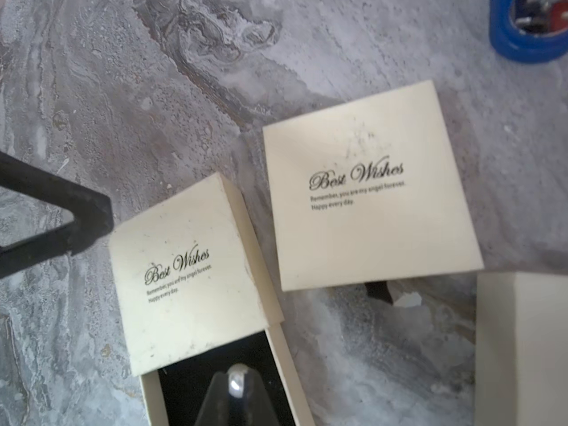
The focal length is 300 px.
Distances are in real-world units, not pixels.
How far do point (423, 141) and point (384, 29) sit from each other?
93 mm

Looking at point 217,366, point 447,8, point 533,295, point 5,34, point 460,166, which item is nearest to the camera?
point 533,295

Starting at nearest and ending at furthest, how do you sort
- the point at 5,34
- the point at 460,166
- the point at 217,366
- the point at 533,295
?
the point at 533,295
the point at 217,366
the point at 460,166
the point at 5,34

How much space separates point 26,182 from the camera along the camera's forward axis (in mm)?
101

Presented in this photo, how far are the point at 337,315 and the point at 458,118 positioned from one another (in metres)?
0.12

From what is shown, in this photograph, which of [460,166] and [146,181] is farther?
[146,181]

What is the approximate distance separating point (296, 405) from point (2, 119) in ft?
1.16

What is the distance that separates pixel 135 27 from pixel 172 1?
3.8 cm

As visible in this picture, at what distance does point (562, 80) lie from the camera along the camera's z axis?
171 mm

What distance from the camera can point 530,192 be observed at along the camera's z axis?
0.16 m

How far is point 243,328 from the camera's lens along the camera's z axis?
13.8cm

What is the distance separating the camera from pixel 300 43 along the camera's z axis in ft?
0.68

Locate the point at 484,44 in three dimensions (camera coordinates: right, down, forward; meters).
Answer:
(0.106, -0.084, 0.182)

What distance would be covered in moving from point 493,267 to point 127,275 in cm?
18.5

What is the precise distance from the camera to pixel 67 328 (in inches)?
7.69

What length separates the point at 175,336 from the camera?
0.469 feet

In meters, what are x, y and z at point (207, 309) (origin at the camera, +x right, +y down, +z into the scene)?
(-0.039, 0.045, 0.143)

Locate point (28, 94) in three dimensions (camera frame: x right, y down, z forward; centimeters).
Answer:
(-25.0, -10.8, 25.9)

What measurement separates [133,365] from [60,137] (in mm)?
203

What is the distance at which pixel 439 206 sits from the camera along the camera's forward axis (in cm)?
13.4

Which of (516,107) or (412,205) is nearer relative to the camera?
(412,205)

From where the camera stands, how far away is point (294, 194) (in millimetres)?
147

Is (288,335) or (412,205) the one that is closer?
(412,205)
